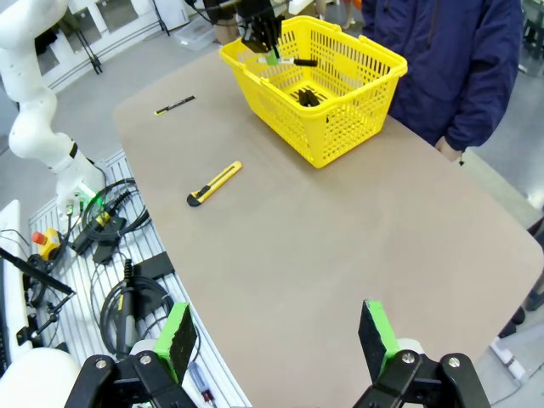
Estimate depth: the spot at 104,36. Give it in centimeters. 296.1
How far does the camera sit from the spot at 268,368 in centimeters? 46.0
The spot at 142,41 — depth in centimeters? 324.0
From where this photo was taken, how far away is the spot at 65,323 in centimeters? 62.2
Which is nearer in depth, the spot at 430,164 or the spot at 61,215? spot at 430,164
